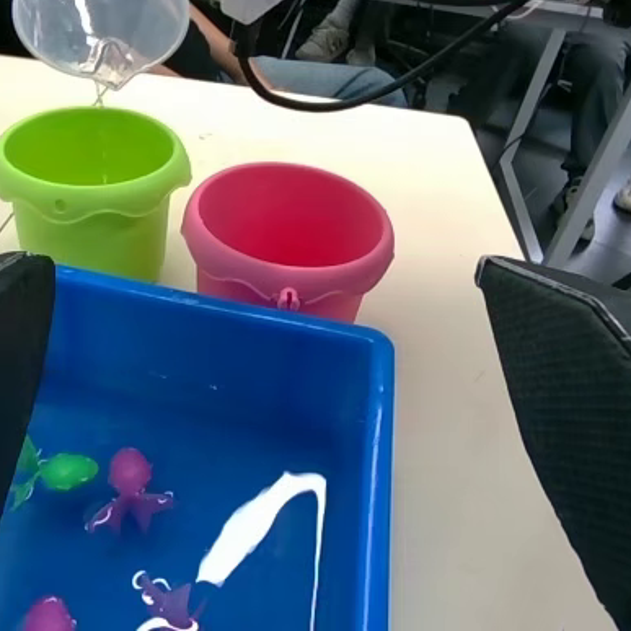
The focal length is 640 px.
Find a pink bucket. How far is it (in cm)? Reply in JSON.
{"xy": [281, 235], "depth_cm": 38.1}
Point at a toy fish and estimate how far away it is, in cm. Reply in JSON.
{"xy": [129, 468], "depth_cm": 26.6}
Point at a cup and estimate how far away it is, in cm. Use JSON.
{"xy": [105, 207], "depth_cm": 32.8}
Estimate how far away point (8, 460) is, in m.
0.080
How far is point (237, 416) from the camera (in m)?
0.303
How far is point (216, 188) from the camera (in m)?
0.346
